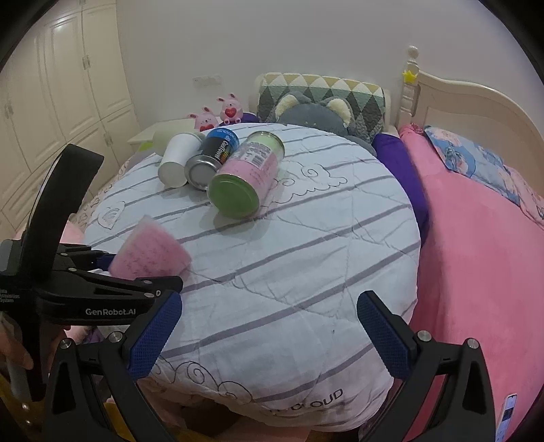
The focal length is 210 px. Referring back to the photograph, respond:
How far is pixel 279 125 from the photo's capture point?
1.553 feet

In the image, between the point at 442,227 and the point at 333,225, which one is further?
the point at 442,227

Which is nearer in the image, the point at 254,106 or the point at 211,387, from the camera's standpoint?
the point at 211,387

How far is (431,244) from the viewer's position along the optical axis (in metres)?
0.45

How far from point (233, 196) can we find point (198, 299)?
118 millimetres

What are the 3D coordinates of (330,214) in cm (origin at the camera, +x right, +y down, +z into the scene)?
(7.7, -2.3, 25.1)

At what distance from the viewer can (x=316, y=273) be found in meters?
0.20

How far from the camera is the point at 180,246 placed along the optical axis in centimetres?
18.0

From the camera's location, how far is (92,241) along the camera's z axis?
0.794 ft

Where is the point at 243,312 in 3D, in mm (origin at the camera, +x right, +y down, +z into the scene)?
(-22, 69, 173)

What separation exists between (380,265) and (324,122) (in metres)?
0.81

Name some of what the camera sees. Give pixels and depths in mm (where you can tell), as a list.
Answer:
- pink bedspread (476, 272)
- striped quilt (272, 272): 200 mm
- pillow (320, 99): 854 mm

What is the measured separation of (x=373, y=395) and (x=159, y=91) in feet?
6.67

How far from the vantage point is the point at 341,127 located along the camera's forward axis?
804 millimetres

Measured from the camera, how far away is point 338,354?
14.5cm

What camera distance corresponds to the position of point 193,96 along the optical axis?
1.26 metres

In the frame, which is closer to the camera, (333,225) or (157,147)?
(333,225)

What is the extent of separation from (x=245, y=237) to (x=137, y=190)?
23.8 centimetres
